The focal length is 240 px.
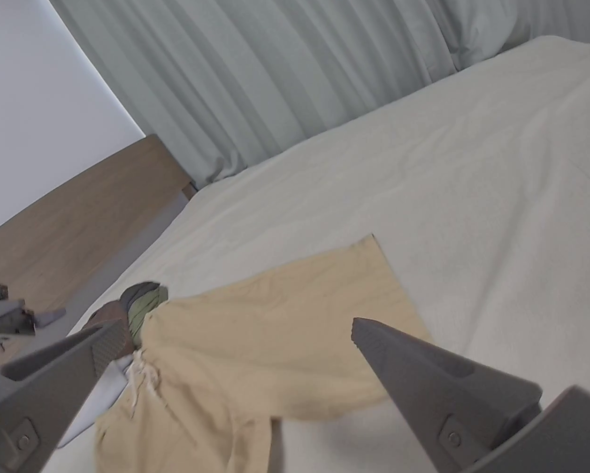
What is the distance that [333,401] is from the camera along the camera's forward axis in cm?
20.9

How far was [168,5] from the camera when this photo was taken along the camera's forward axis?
29.25 inches

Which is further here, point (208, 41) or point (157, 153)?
point (157, 153)

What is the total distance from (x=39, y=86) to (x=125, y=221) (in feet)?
2.993

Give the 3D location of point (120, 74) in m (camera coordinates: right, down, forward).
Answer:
(-0.948, -0.903, 0.939)

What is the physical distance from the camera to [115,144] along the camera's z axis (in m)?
1.049

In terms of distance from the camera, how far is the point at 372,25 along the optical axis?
29.98 inches

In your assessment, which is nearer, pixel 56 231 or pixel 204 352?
pixel 204 352

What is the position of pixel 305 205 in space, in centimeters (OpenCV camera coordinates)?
(2.7, -7.5, 59.8)

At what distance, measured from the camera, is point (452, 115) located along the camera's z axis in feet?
1.809

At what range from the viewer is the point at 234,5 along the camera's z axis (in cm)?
74.3

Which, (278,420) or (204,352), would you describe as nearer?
(278,420)

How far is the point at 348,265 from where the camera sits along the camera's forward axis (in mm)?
368

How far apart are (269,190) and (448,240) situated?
60.5cm

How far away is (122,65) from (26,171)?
0.789 meters

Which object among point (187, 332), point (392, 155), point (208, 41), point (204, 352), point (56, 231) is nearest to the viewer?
point (204, 352)

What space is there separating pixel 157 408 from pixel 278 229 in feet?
1.400

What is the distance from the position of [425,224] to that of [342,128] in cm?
76.4

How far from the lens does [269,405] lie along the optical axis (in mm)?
221

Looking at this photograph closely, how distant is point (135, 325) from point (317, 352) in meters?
0.429

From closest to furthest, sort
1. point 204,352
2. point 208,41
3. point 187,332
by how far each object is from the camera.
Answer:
1. point 204,352
2. point 187,332
3. point 208,41

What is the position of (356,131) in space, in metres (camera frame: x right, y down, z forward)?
(0.240, -0.380, 0.864)

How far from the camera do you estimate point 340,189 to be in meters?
0.576
